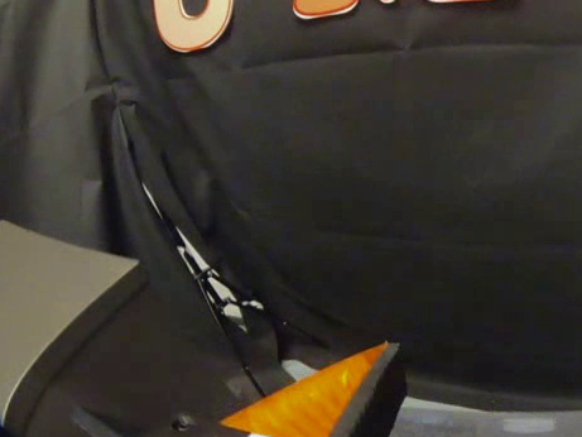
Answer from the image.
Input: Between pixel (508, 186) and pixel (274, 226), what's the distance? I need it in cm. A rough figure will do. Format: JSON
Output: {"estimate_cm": 55}
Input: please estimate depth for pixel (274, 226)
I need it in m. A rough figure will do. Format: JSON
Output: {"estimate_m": 0.96}
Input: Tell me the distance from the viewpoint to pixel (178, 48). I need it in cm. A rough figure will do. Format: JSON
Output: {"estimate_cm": 82}
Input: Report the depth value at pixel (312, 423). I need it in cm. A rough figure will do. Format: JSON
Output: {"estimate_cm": 11}
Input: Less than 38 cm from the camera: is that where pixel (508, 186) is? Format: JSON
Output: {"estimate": false}
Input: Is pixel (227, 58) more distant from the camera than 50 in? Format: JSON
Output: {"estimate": false}
